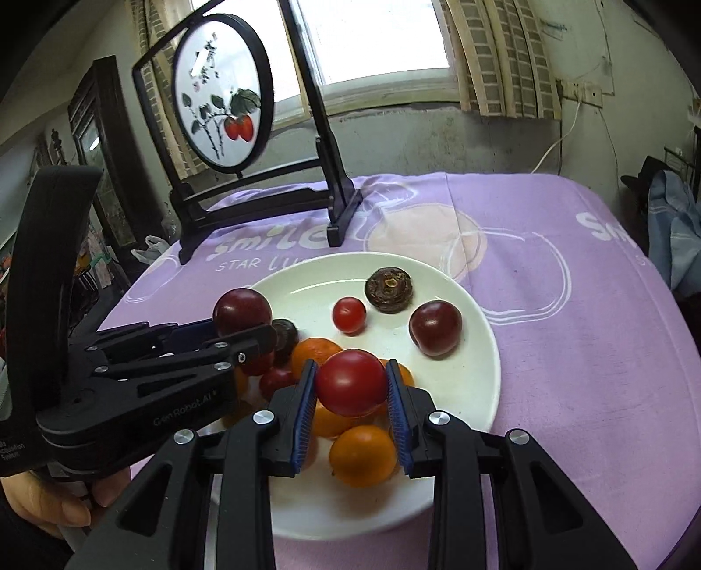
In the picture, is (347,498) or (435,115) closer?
(347,498)

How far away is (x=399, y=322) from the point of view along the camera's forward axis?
232 mm

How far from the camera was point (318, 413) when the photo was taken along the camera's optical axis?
15.0cm

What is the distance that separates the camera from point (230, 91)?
0.276 m

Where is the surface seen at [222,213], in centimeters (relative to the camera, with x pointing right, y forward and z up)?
(-25.6, 47.2, 16.8)

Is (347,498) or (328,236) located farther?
(328,236)

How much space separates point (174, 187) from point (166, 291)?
8.88 inches

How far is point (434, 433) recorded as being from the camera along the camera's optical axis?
0.072 metres

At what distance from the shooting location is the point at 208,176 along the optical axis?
1.099 metres

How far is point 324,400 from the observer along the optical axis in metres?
0.106

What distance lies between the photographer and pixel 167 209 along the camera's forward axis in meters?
1.286

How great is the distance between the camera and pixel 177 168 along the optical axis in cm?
84.2

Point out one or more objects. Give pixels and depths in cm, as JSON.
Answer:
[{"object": "plate", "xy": [477, 386], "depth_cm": 15.8}, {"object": "red tomato", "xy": [351, 384], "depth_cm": 10.3}]

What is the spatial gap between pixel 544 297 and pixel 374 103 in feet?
2.945

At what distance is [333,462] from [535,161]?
1.086 meters

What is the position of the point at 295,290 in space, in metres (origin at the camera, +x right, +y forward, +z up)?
(-0.060, 0.281, 0.008)

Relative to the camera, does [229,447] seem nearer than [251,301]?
Yes

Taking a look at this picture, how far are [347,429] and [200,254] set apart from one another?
46.4cm
